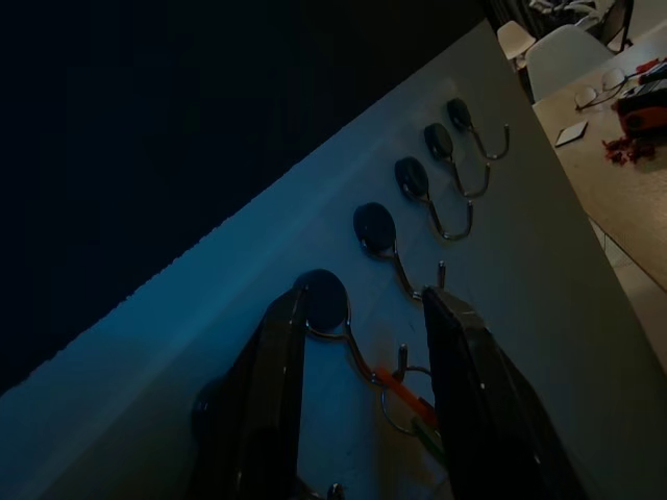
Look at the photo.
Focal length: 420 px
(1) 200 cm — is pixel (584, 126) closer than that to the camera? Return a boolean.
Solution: True
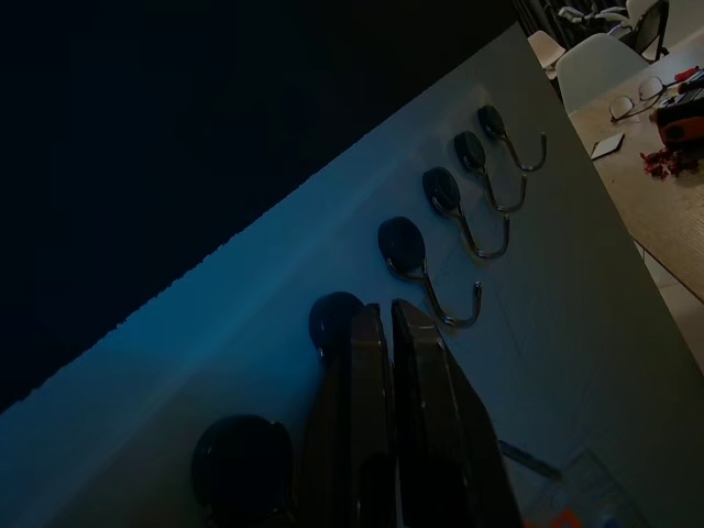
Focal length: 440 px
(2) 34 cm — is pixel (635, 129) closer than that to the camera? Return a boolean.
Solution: False
